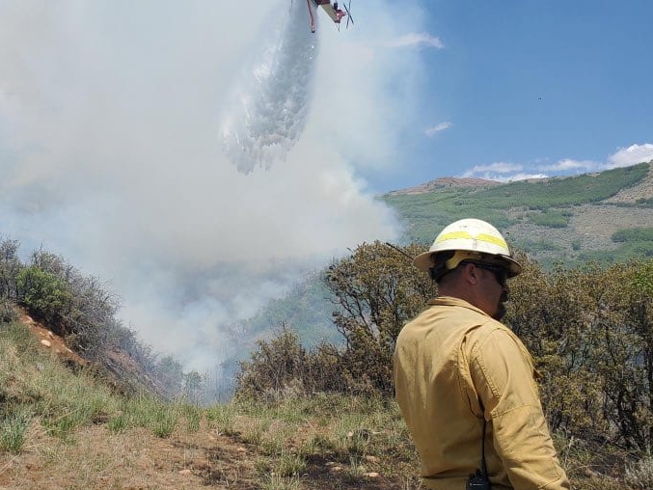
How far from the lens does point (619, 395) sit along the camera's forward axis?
395 inches

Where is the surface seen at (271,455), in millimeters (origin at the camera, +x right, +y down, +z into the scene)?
(-865, 3200, 7304)

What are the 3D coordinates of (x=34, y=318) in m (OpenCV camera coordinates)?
(-9.79, 2.48, 15.10)

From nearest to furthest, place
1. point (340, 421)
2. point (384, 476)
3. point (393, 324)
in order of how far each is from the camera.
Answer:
point (384, 476), point (340, 421), point (393, 324)

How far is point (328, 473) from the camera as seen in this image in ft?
22.2

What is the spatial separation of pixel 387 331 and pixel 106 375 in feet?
27.8

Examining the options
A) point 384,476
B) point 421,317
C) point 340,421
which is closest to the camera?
point 421,317

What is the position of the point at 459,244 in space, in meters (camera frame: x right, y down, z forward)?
(0.72, 0.00, 2.73)

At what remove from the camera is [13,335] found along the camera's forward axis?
12.2 metres

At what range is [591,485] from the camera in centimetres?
652

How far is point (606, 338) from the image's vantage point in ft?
34.0

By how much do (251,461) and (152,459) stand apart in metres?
1.41

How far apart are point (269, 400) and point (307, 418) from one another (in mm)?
3545

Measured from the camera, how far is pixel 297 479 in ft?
19.7

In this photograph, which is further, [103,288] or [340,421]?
[103,288]

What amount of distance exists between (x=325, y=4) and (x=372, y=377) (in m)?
21.6

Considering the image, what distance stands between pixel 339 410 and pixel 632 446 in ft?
18.5

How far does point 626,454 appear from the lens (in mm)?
8848

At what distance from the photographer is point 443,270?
2.83m

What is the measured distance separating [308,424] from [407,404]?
23.1 feet

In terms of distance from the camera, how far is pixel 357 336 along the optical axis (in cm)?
1271

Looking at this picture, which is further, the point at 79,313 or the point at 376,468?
the point at 79,313

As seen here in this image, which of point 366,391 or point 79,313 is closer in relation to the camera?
point 366,391
